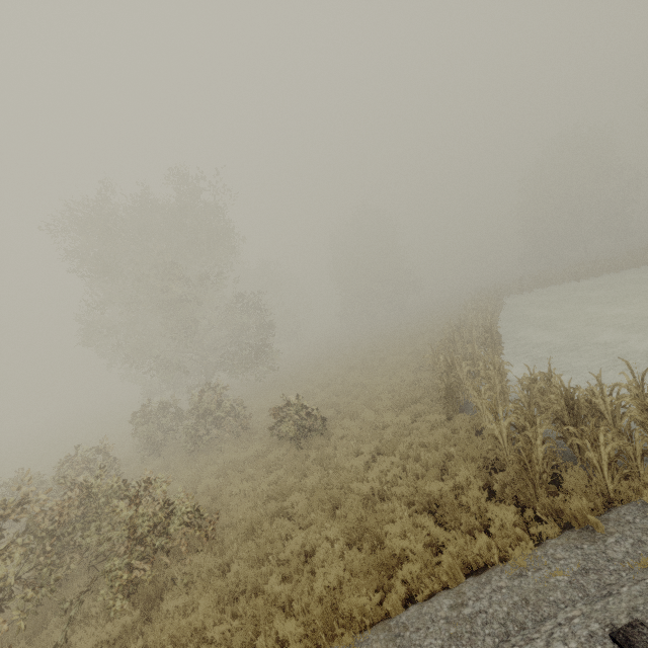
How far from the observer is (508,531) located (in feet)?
18.9

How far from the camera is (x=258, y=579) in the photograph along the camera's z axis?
658cm

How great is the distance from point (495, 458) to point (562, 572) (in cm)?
367

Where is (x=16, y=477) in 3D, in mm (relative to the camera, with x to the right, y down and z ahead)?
(-12552, 6266, 13234)

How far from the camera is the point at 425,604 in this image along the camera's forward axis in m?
4.85

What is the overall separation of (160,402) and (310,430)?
9206 mm

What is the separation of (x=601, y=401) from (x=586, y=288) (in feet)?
95.6

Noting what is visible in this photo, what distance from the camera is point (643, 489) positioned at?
5.42m

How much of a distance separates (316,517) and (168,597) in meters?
3.33

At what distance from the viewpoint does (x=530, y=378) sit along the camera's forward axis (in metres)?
9.04

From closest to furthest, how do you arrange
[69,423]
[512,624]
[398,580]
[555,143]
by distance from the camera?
[512,624], [398,580], [69,423], [555,143]

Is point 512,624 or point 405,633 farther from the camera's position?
point 405,633

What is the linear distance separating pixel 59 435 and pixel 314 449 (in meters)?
35.0

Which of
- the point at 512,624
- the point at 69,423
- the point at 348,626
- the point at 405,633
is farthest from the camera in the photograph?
the point at 69,423

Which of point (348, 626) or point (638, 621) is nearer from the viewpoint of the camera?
point (638, 621)

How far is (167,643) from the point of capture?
216 inches

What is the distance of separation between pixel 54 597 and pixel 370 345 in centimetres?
2532

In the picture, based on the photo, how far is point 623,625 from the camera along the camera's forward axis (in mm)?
3723

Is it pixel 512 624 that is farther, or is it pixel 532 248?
pixel 532 248
